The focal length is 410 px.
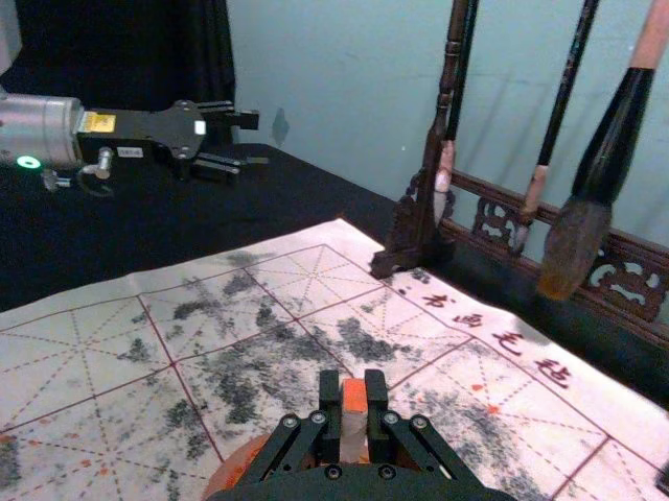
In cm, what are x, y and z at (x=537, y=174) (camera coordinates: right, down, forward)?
(13.9, -5.1, 27.6)

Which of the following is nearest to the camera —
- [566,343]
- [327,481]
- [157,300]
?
[327,481]

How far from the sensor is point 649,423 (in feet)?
0.821

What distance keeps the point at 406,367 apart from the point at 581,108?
0.922 feet

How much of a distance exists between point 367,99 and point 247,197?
0.723ft

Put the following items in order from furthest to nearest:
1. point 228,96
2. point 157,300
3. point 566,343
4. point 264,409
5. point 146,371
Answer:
point 228,96, point 157,300, point 566,343, point 146,371, point 264,409

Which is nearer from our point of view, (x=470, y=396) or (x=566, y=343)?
(x=470, y=396)

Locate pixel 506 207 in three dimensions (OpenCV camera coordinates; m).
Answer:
(0.133, -0.033, 0.312)

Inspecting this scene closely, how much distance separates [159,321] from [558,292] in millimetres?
290

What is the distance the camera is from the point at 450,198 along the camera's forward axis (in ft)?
1.319

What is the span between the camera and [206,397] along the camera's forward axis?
0.849 feet

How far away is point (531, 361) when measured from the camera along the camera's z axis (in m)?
0.291

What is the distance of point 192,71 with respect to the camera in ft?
2.898

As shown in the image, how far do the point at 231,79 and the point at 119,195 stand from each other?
459 millimetres

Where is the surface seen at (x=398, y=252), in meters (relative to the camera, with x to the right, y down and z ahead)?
(0.064, 0.001, 0.393)

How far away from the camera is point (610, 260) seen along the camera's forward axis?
25.7cm

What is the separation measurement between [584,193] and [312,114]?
53.7 cm

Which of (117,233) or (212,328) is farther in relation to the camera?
(117,233)

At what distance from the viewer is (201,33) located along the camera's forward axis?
2.803 ft

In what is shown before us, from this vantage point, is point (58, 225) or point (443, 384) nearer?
point (443, 384)

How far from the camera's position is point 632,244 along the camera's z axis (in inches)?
9.62

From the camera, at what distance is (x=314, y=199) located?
57.3cm

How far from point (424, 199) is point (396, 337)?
0.133 meters
